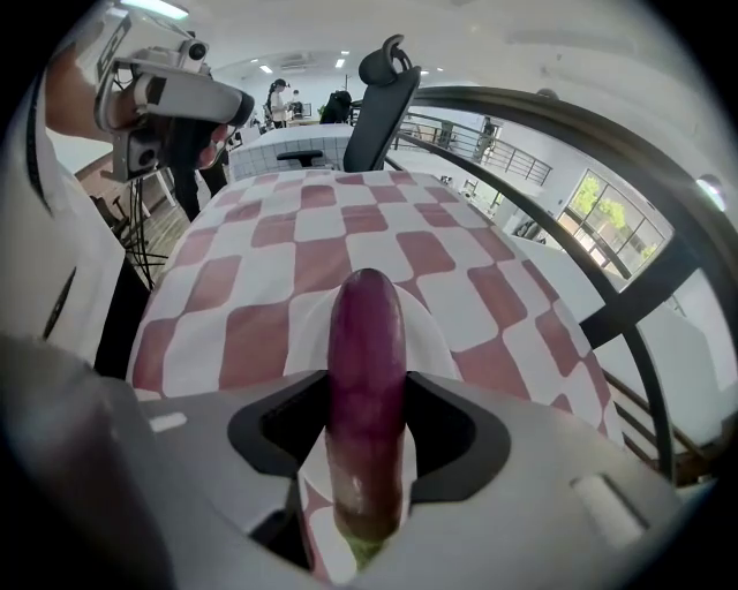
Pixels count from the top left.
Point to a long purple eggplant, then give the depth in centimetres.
(366, 369), 8.3 cm
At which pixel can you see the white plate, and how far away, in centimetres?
(436, 337), 15.0 cm
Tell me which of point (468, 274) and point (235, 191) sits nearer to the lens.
point (468, 274)
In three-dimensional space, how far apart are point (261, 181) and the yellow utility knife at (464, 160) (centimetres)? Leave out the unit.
not in the image
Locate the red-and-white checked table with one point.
(333, 248)
